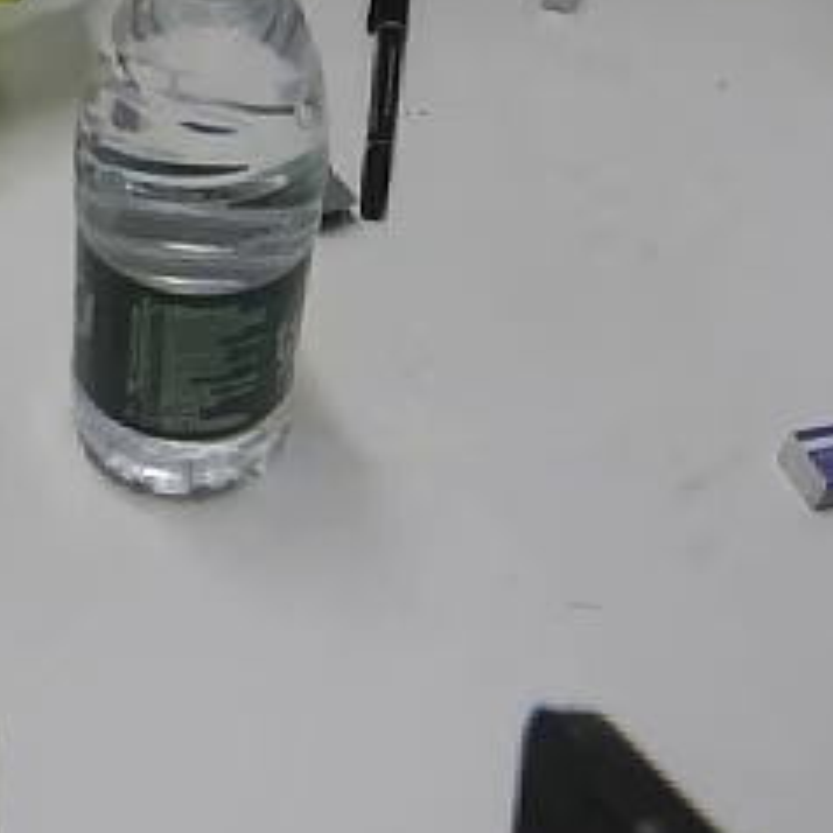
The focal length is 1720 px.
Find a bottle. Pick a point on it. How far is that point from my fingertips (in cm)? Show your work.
Where the fingertips would meet: at (243, 822), depth ≈ 12.0 cm
Bottle: at (194, 173), depth ≈ 37.4 cm
Ahead = object depth - fingertip depth = 37.4 - 12.0 = 25.4 cm
Right of the fingertips ≈ -0.6 cm
Down from the fingertips ≈ -7.5 cm
Total distance = √(ahead² + right² + down²) = √(25.4² + (-0.6)² + (-7.5)²) = 26.5 cm
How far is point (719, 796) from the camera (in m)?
0.405
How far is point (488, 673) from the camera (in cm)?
42.4
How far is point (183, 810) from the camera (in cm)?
39.3
